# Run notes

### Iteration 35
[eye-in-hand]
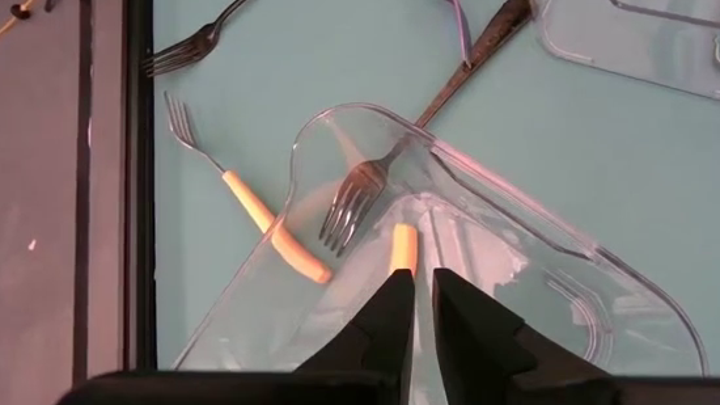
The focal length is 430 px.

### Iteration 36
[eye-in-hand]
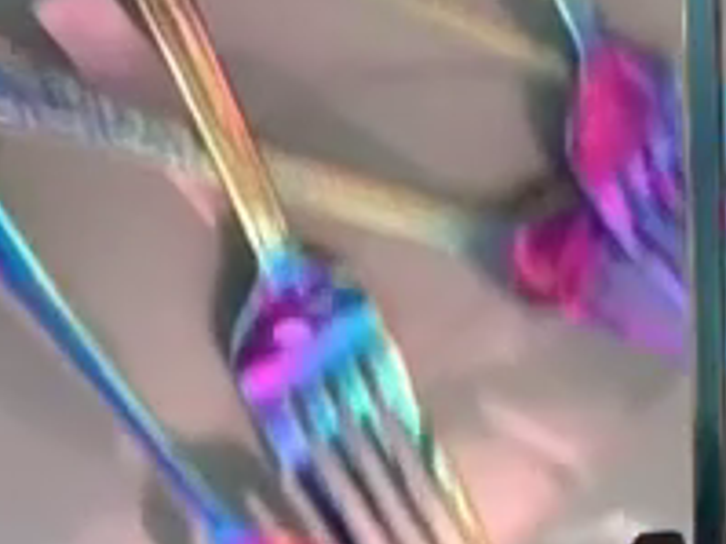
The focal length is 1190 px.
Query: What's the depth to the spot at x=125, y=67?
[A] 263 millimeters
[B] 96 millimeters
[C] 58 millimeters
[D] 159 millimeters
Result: D
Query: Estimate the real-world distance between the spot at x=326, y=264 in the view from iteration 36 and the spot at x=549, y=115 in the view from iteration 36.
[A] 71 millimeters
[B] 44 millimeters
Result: B
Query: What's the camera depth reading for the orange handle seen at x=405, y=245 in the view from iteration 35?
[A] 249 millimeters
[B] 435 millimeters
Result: A
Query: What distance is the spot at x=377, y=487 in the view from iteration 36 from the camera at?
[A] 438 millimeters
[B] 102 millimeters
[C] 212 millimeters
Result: C
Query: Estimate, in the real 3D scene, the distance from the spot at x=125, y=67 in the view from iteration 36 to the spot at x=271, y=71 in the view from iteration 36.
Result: 20 millimeters
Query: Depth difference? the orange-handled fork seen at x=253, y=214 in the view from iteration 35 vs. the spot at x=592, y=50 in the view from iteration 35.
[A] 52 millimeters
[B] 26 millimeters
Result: A
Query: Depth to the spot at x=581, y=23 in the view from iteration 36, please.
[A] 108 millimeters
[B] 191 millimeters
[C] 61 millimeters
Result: B
